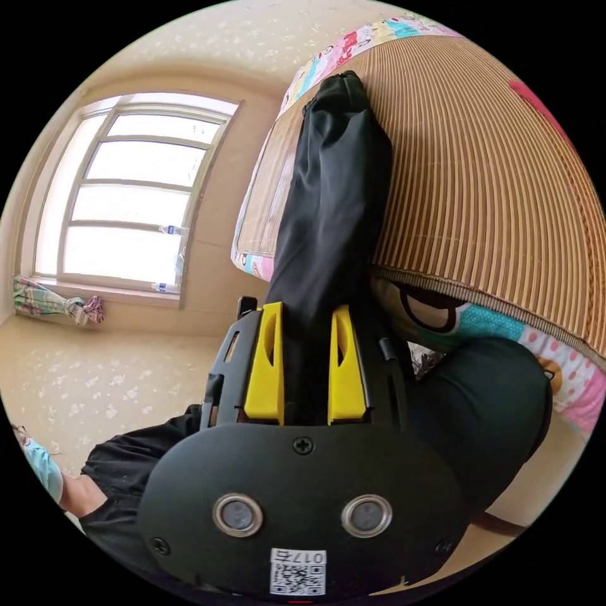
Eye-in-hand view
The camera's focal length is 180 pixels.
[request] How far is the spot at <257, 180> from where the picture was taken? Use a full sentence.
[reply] The camera is separated from the spot at <257, 180> by 71 centimeters.
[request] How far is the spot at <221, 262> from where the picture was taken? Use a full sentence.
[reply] The camera is separated from the spot at <221, 262> by 130 centimeters.
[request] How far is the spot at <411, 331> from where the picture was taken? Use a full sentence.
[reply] The camera is separated from the spot at <411, 331> by 19 centimeters.
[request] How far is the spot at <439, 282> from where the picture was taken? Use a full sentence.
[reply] The camera is separated from the spot at <439, 282> by 13 centimeters.
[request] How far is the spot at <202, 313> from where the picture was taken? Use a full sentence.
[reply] The camera is separated from the spot at <202, 313> by 138 centimeters.
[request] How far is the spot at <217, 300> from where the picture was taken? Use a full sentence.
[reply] The camera is separated from the spot at <217, 300> by 140 centimeters.
